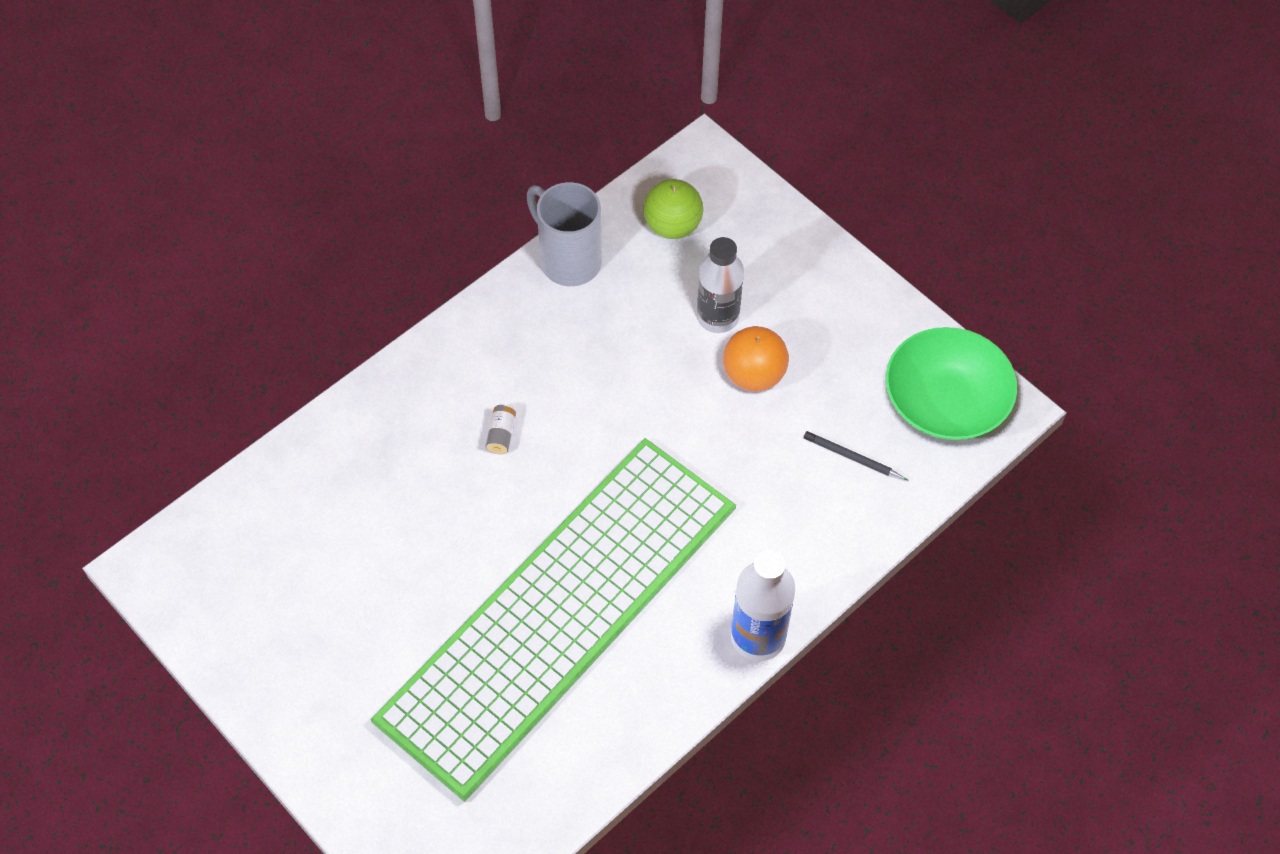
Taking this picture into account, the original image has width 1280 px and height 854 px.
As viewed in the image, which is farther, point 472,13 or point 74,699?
point 472,13

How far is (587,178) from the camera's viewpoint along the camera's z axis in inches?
121.35

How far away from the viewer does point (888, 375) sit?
6.601ft

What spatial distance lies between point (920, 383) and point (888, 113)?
4.005 feet

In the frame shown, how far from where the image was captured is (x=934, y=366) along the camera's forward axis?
2059mm

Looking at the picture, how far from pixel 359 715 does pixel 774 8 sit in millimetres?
1855

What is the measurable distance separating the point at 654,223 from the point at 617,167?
3.283 ft

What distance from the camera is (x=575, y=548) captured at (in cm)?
192.9

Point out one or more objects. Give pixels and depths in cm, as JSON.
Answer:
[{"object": "pen", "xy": [852, 455], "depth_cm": 199.8}, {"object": "keyboard", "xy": [552, 618], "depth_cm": 188.8}]

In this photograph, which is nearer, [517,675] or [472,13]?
[517,675]

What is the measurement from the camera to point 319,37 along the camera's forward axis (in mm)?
3238

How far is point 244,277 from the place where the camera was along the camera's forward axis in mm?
2975

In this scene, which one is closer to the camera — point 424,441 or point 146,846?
point 424,441

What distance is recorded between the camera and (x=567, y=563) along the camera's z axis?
1.920 metres

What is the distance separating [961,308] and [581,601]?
1263 mm

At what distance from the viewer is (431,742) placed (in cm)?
182.2

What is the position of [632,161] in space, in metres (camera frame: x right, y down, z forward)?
(-0.013, -0.456, 3.101)

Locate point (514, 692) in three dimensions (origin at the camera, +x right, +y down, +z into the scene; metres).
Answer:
(-0.128, 0.272, 1.847)
